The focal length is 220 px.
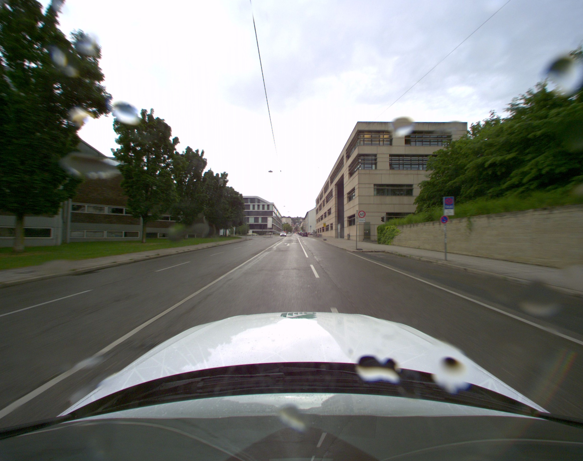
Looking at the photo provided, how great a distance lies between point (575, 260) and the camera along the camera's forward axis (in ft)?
25.7

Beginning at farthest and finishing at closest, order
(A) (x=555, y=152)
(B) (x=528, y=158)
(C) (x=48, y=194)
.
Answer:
(C) (x=48, y=194) → (B) (x=528, y=158) → (A) (x=555, y=152)

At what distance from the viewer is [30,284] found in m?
7.00

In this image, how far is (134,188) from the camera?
21.8m

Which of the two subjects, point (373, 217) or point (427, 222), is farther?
point (373, 217)

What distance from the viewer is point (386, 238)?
24.0 meters

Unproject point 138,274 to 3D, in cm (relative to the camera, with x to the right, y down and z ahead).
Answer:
(-590, 169, 817)

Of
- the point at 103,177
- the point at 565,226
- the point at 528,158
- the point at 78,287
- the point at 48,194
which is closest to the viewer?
the point at 78,287

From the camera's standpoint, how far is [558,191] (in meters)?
10.1

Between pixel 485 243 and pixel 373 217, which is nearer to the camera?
pixel 485 243

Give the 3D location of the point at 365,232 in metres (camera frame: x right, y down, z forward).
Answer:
(10.21, 0.51, 31.67)

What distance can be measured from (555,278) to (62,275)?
16.8 meters

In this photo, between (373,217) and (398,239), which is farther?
(373,217)

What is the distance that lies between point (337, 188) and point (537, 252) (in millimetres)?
43827

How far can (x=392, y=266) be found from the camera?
971cm

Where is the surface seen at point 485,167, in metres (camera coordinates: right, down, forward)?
(12.32, -3.91, 14.12)

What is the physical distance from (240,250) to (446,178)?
18352 mm

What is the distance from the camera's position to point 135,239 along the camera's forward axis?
27.8 meters

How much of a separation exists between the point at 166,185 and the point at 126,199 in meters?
8.35

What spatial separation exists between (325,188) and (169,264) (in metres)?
61.7

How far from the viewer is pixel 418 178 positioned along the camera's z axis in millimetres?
32382

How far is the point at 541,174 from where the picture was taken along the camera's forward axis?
1247 centimetres

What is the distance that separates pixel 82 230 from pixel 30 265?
19.7 m
